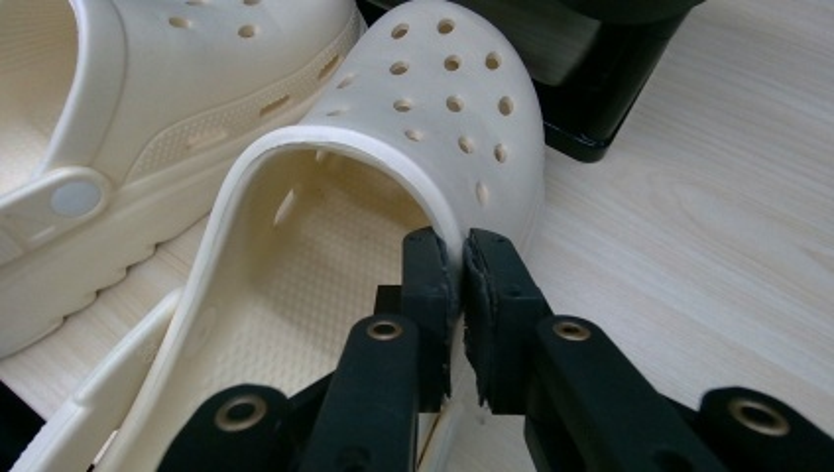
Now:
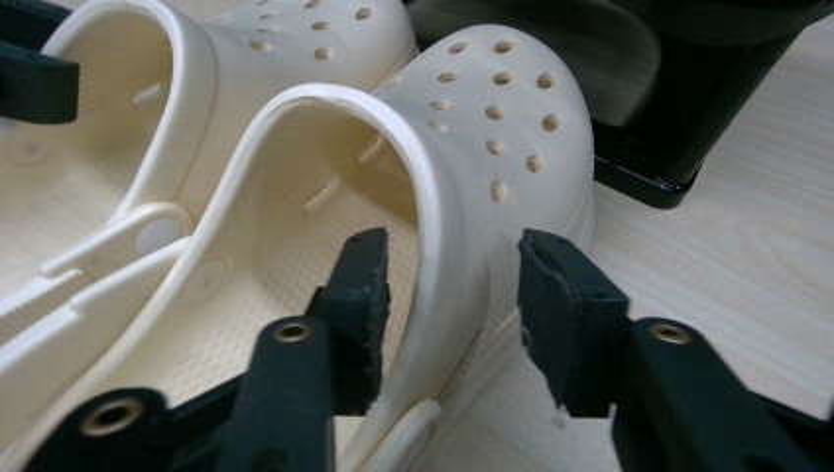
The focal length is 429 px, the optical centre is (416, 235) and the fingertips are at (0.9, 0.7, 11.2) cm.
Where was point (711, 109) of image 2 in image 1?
[622, 75]
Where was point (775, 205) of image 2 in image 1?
[683, 158]
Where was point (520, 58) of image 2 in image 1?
[464, 37]
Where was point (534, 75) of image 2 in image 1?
[481, 56]
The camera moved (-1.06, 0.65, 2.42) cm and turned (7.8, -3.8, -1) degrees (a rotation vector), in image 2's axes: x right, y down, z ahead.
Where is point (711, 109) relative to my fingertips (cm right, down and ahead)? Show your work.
Same point in image 1: (622, 75)
Lens distortion: small
With the camera's turn undone = (622, 75) rotated by (-7.8, 3.8, 1) degrees = (651, 138)
Parallax in x = 651 - 711 = -60 px
Pixels from centre = 651 - 416 = 235 px
Depth = (focal length × move right - pixels from centre × move ahead) / parallax = (429 × (-1.06) - 235 × 2.42) / (-60) = (-454.74 - 568.7) / (-60) = -1023.44 / (-60) = 17.1 cm
Right of the camera ≈ 11.9 cm
Down from the camera ≈ -5.1 cm
From the fingertips = (right, down, depth) - fingertips = (11.9, -5.1, 17.1) - (0.9, 0.7, 11.2) = (11.0, -5.8, 5.9) cm
Between the fingers? no
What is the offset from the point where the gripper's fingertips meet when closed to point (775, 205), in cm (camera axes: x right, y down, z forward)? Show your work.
Same point in image 1: (683, 158)
Lens distortion: small
With the camera's turn undone = (683, 158) rotated by (-7.8, 3.8, 1) degrees = (721, 220)
Parallax in x = 721 - 775 = -54 px
Pixels from centre = 721 - 416 = 305 px
Depth = (focal length × move right - pixels from centre × move ahead) / parallax = (429 × (-1.06) - 305 × 2.42) / (-54) = (-454.74 - 738.1) / (-54) = -1192.84 / (-54) = 22.1 cm
Right of the camera ≈ 18.8 cm
Down from the camera ≈ -1.6 cm
From the fingertips = (right, down, depth) - fingertips = (18.8, -1.6, 22.1) - (0.9, 0.7, 11.2) = (17.9, -2.3, 10.9) cm
Between the fingers? no
